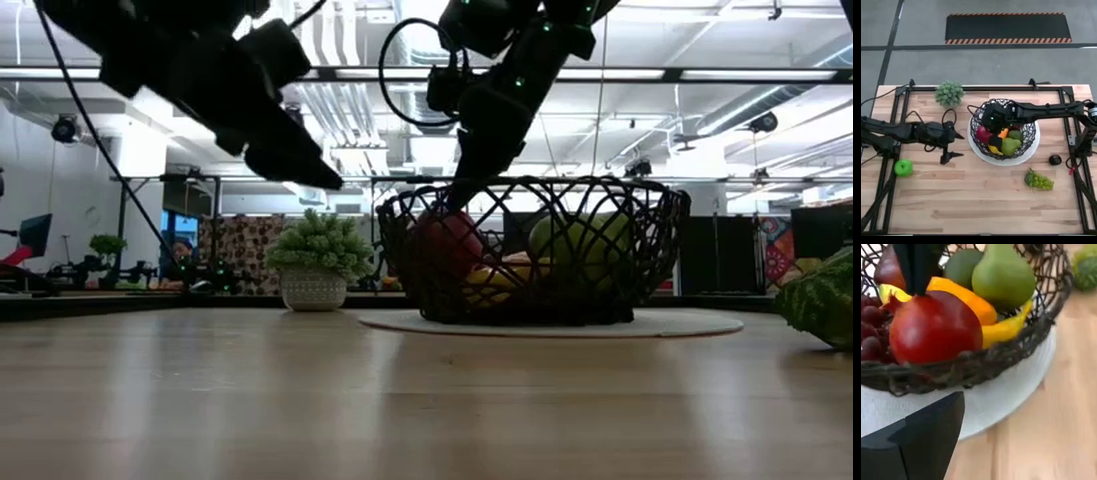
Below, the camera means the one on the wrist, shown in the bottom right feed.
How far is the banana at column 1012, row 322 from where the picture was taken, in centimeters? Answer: 25.7 cm
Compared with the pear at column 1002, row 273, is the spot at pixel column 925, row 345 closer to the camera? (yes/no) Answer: yes
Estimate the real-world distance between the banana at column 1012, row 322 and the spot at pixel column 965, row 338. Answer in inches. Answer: 3.7 in
